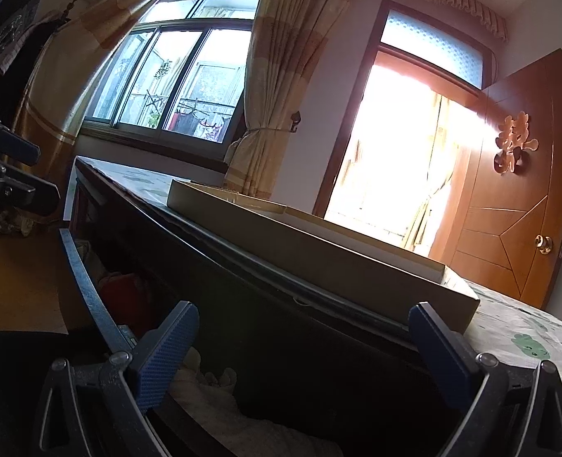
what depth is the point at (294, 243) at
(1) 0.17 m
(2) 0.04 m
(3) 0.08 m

(1) 0.17 m

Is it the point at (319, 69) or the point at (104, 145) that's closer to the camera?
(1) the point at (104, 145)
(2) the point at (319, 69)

(2) the point at (319, 69)

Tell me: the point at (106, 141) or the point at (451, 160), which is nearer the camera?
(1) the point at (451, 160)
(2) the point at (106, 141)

(2) the point at (106, 141)

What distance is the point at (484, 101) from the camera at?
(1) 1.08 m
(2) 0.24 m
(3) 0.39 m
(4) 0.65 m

(1) 1.08 m

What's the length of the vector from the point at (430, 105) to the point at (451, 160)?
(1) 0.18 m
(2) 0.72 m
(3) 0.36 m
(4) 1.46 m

(2) 0.72 m

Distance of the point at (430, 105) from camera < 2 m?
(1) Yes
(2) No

(2) No

